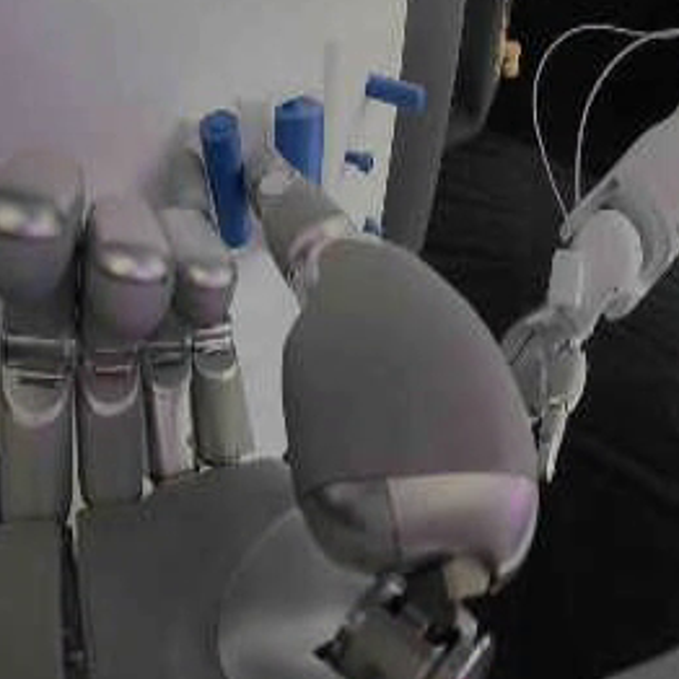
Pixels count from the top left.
Judging by eye, the surface at (84, 32) is 6.6 cm from the camera.
Judging by eye, the surface at (467, 193) is 193.4 cm from the camera.
Judging by eye, the surface at (156, 47) is 9.1 cm from the camera.
Judging by eye, the surface at (237, 29) is 11.9 cm from the camera.
